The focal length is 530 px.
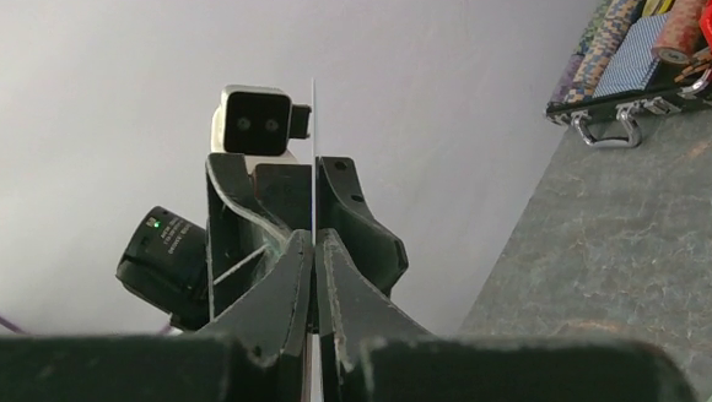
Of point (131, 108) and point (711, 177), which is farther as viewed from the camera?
point (131, 108)

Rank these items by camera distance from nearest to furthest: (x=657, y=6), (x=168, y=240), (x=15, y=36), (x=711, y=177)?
(x=168, y=240)
(x=711, y=177)
(x=657, y=6)
(x=15, y=36)

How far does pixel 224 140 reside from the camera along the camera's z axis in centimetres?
33.4

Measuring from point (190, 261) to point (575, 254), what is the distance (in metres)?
0.405

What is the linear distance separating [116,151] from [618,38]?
0.680m

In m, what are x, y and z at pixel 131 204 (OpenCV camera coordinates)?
(-0.332, 0.005, 0.763)

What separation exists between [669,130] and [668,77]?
0.052m

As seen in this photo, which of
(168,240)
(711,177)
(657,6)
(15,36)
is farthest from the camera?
(15,36)

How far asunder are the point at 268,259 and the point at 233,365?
0.655 feet

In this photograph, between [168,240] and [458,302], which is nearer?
[168,240]

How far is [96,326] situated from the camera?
790mm

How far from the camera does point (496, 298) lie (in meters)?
0.698

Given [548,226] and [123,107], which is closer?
[548,226]

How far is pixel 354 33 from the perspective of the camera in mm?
745

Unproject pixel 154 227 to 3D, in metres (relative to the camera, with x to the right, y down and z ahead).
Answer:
(-0.137, 0.018, 0.350)

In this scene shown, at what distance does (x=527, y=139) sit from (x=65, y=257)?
70.5 cm

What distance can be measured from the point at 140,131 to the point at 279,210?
0.540 m

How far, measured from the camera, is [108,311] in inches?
30.92

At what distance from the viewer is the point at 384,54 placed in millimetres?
752

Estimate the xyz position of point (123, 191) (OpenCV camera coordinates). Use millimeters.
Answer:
(-344, -14, 759)

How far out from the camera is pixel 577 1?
75.4 cm

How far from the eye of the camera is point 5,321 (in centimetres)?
77.8

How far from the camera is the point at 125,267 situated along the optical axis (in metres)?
0.348
